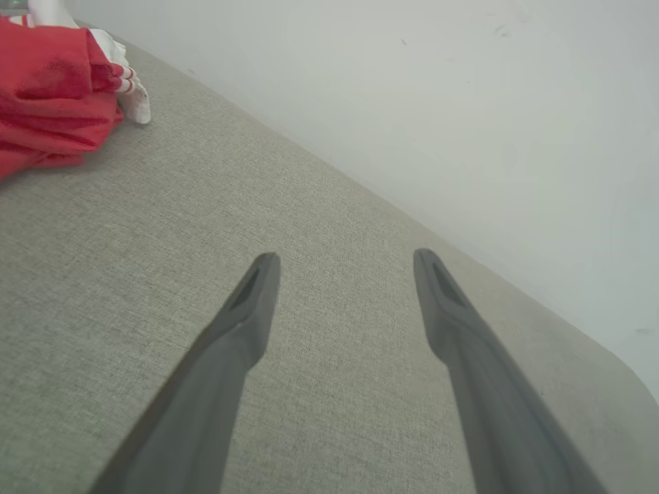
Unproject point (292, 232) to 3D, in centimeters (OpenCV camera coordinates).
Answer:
(-3.3, -1.3, 30.2)

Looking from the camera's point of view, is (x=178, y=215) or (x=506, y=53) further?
(x=506, y=53)

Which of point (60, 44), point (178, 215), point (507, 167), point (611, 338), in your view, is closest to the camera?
point (60, 44)

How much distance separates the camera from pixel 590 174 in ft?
1.80

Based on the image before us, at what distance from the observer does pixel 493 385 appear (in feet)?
0.20

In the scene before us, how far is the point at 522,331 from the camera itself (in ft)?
1.33

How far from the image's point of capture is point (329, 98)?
564mm

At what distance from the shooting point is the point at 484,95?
512 millimetres

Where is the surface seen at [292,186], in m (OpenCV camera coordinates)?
(-0.039, -0.064, 0.356)

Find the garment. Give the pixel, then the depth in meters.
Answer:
(1, 96), 0.170 meters

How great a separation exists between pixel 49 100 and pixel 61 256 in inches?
3.37

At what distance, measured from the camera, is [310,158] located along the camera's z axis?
427mm

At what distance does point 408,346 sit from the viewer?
282mm

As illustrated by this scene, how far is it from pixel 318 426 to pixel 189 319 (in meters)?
0.10

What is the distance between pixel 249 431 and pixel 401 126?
0.52 metres

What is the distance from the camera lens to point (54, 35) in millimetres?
184

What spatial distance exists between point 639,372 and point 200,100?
1.19 meters

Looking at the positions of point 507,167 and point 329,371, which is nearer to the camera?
point 329,371
